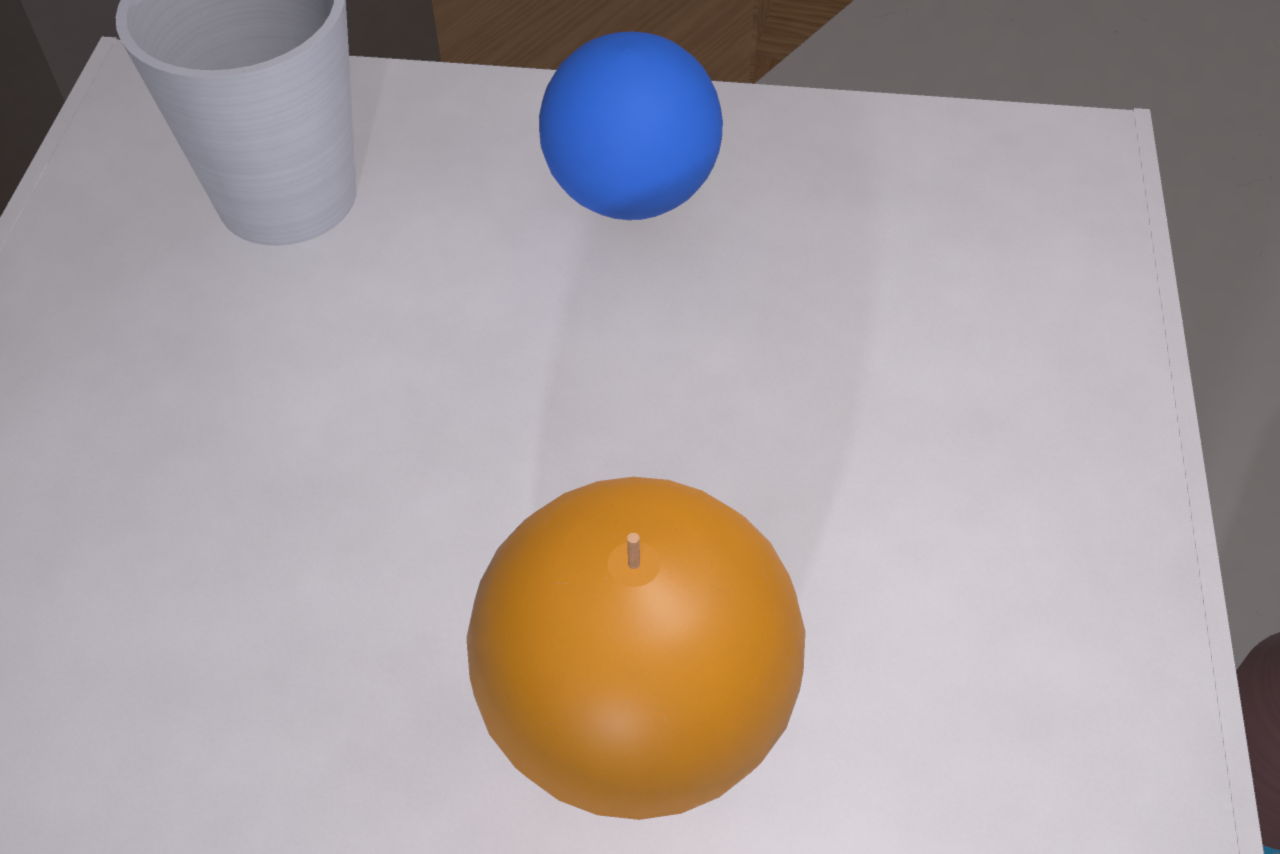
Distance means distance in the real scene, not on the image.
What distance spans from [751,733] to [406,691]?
101 millimetres

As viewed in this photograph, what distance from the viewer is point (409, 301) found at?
42.9 centimetres

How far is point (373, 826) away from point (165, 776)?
5.4 centimetres

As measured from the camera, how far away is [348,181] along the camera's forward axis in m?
0.443

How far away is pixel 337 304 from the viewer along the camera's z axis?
0.429m

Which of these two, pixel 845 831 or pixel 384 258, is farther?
pixel 384 258

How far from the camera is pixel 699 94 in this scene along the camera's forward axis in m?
0.414

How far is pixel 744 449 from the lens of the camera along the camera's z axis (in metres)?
0.394

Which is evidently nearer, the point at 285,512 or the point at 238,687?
the point at 238,687

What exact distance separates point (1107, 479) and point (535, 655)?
186 mm

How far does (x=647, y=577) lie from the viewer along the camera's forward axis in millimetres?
287

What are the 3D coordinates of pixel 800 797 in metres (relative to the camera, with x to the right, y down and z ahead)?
(0.039, 0.089, 0.332)

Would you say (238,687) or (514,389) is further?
(514,389)

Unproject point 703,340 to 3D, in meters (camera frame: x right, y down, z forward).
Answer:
(0.019, -0.026, 0.418)

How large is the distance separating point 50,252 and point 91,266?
0.053ft

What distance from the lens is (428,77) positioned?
1.621 feet

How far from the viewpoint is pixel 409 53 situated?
193.8cm
